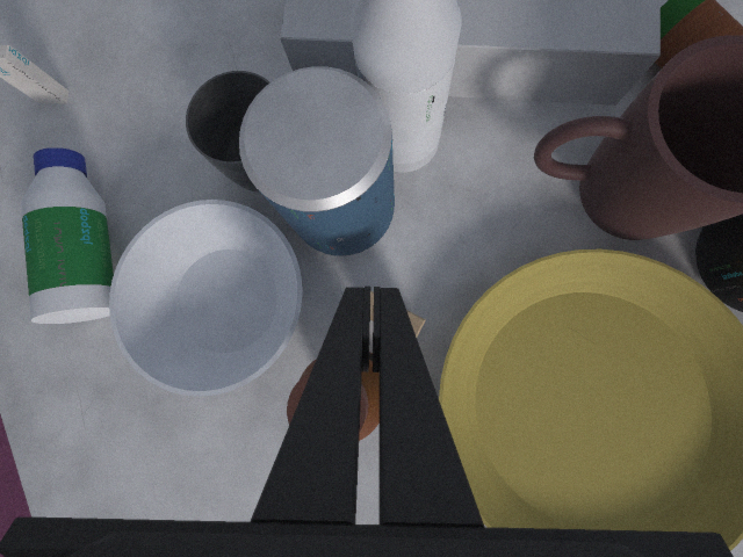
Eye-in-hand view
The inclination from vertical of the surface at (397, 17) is 21 deg.
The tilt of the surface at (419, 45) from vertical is 21 deg.
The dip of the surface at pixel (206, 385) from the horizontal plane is 66 deg.
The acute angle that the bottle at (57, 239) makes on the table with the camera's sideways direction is 78 deg.
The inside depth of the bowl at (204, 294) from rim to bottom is 3.4 centimetres.
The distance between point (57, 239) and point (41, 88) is 13.2 centimetres.
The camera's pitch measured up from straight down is 10 deg.
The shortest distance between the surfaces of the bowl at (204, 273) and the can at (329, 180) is 0.7 centimetres.
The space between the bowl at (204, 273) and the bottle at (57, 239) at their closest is 1.0 centimetres.
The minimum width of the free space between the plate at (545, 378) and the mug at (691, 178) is 1.3 centimetres.
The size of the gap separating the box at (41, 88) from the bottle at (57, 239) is 5.9 centimetres.
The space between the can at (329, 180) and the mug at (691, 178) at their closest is 8.5 centimetres.
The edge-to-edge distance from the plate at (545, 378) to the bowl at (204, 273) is 9.4 centimetres.
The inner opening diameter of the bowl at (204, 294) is 11.7 centimetres.
